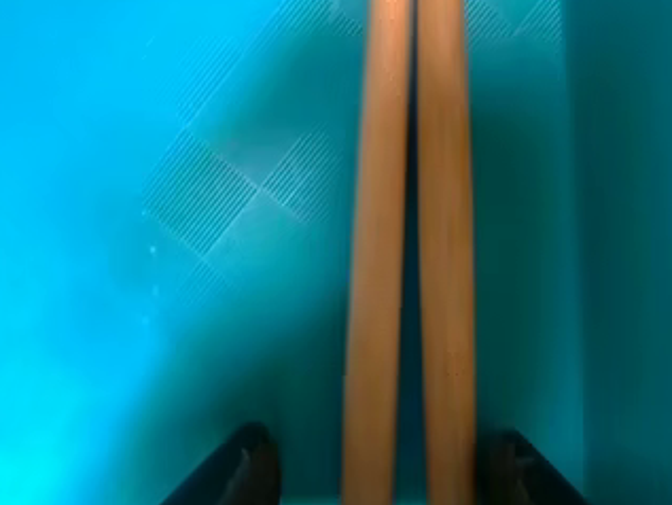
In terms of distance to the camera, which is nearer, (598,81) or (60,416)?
(598,81)

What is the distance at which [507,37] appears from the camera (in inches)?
3.43

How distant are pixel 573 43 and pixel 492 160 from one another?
1.8 centimetres

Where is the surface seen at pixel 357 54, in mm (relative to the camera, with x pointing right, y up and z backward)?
(3, 26, -90)

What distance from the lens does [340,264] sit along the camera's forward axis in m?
0.096

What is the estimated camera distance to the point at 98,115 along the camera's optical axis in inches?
3.75

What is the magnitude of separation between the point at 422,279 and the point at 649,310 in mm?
28

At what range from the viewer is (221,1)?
0.296ft

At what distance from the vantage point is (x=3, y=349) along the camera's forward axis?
0.104m

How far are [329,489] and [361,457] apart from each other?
0.53 inches

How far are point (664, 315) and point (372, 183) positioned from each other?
0.127 ft

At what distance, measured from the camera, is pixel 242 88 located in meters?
0.092

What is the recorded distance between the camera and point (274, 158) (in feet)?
0.308

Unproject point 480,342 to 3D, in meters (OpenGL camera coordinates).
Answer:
(0.020, -0.012, -0.095)

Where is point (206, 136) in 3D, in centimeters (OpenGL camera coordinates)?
(-1.7, 1.6, -9.4)

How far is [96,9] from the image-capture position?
9.2 cm

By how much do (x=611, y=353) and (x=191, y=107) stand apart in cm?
6.4

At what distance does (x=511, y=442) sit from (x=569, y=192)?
0.109ft

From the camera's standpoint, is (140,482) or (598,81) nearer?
(598,81)

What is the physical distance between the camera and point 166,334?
101 mm
